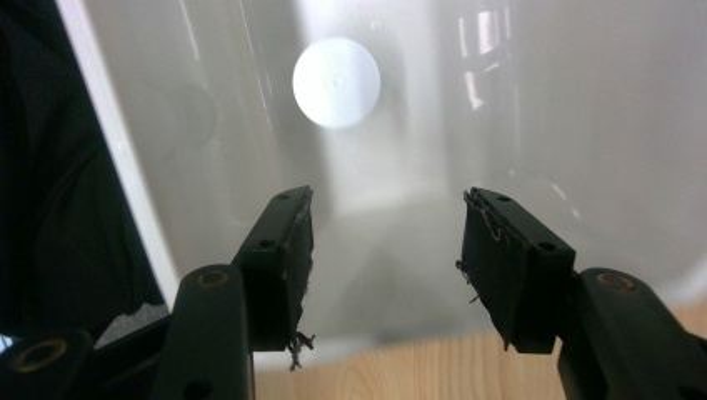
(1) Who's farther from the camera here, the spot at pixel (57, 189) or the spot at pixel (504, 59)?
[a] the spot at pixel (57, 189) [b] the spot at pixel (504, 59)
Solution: a
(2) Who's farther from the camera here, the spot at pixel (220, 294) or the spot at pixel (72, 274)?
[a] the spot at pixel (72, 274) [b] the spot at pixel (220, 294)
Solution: a
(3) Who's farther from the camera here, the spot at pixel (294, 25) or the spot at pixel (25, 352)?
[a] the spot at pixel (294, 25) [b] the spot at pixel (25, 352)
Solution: a
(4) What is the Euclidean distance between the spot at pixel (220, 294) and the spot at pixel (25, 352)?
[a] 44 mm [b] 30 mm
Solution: b
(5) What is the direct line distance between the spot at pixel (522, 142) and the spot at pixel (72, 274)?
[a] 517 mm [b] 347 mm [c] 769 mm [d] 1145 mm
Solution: b
